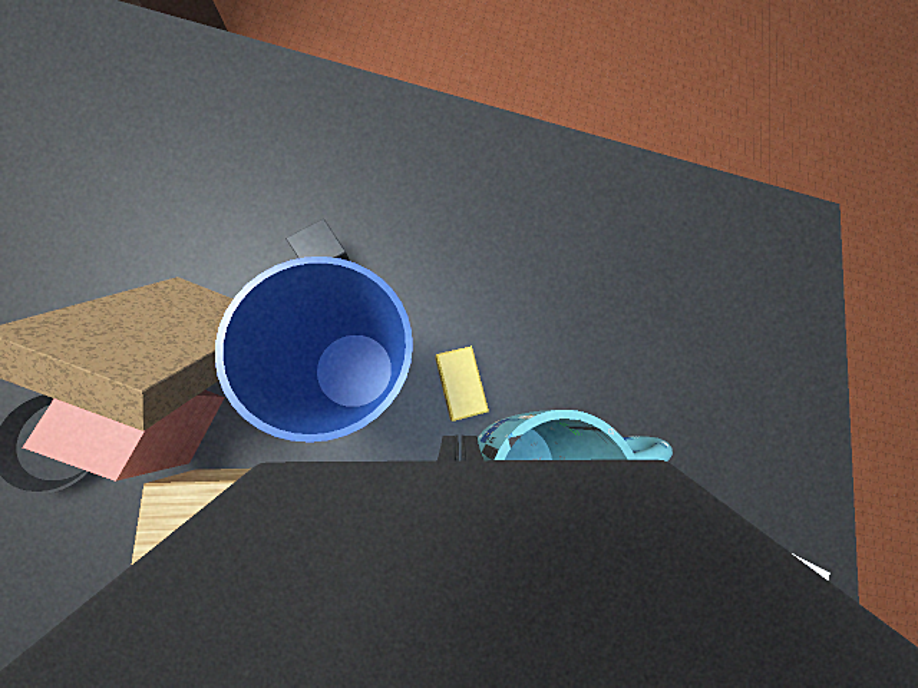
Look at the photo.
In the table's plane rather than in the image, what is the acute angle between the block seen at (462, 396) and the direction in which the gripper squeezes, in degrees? 76 deg
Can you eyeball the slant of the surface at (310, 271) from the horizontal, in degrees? 83 deg
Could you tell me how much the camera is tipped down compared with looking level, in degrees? 77 deg
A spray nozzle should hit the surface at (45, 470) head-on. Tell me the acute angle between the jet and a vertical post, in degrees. 1 deg
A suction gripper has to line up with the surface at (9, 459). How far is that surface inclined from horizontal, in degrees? 58 deg
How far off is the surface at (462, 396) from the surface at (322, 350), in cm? 10 centimetres
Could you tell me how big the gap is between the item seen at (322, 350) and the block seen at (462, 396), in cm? 3 centimetres
